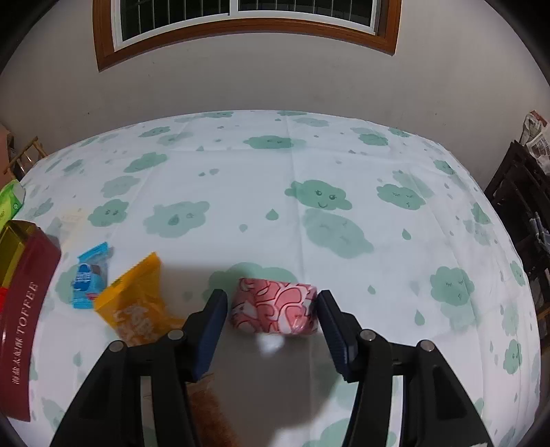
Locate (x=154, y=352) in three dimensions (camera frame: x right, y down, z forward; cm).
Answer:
(-4.4, 4.4, 6.3)

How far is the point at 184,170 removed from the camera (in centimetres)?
23.1

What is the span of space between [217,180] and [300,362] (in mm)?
190

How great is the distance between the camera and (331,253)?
6.50 inches

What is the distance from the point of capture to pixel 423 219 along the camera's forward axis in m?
0.194

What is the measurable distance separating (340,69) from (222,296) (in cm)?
109.1

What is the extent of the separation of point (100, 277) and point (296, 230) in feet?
0.559

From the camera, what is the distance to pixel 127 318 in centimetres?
9.5

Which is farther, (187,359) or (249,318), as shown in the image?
(249,318)

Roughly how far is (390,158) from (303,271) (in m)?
0.247

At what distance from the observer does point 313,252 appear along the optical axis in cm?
16.6

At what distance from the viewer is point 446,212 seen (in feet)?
0.675

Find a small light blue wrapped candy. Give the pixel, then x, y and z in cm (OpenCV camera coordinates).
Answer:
(91, 275), at (-14.0, 2.9, 11.9)

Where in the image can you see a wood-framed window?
[240,20]

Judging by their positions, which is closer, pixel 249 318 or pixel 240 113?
pixel 249 318

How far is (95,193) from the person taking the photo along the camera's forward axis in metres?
0.212

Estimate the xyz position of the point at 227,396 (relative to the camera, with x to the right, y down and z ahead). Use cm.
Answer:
(-2.6, 9.6, 10.0)

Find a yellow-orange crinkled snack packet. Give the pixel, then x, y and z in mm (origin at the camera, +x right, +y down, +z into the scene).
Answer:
[134, 303], at (-80, 38, 101)

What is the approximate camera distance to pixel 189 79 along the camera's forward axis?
75.6 cm

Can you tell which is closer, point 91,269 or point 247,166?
point 91,269
